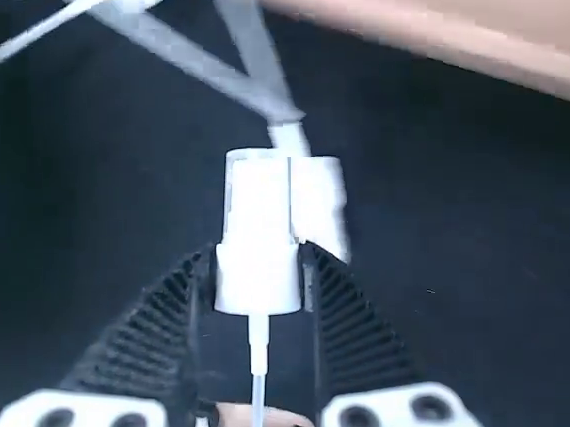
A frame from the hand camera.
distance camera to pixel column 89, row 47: 16.6 centimeters.
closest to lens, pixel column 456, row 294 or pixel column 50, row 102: Pixel column 50, row 102.
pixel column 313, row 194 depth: 18.3 centimeters.
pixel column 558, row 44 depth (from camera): 16.6 centimeters.
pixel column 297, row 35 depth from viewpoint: 16.6 centimeters.
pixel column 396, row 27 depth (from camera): 16.3 centimeters.
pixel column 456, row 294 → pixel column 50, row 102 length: 18.8 centimeters.
